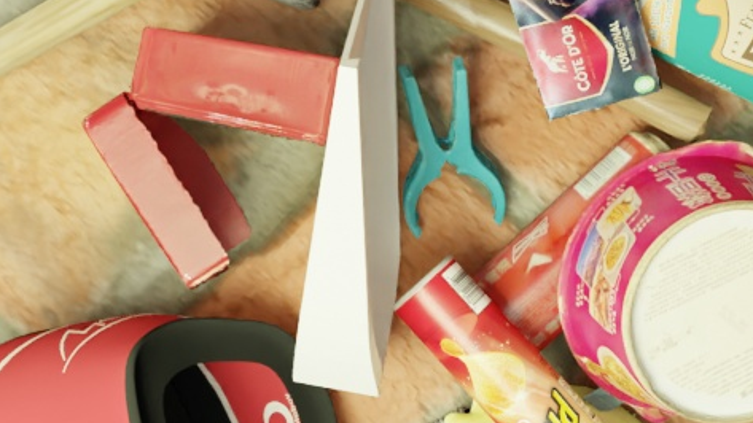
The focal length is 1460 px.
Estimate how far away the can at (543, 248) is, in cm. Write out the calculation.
Edges: (668, 146), (504, 310)
True size ≈ 15.2 cm
Size in pixels = √((668 − 504)² + (310 − 146)²) = 232 px
Depth = focal length × true size ÷ size in pixels = 1460 × 15.2 ÷ 232 = 95.7 cm
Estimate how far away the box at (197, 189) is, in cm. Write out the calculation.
Edges: (338, 59), (175, 270)
True size ≈ 16.6 cm
Size in pixels = √((338 − 175)² + (270 − 59)²) = 267 px
Depth = focal length × true size ÷ size in pixels = 1460 × 16.6 ÷ 267 = 90.8 cm
